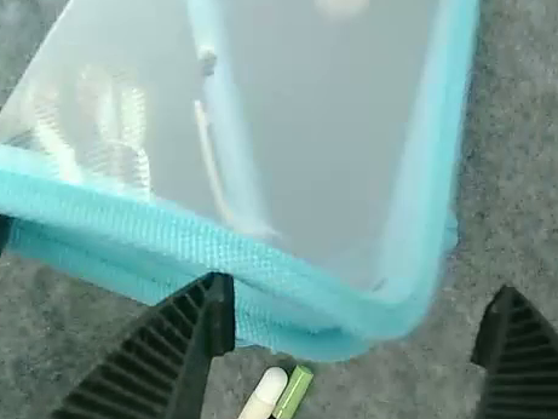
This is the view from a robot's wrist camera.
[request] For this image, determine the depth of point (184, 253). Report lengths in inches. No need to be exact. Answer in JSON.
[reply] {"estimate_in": 6}
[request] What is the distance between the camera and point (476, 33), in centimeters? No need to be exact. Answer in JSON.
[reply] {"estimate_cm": 25}
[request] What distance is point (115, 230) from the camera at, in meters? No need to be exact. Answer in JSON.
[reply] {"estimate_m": 0.14}
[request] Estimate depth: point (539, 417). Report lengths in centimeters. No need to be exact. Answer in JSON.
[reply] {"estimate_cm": 9}
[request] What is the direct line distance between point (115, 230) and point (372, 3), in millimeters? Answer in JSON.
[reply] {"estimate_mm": 162}
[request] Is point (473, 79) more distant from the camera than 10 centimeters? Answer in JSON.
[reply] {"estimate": true}
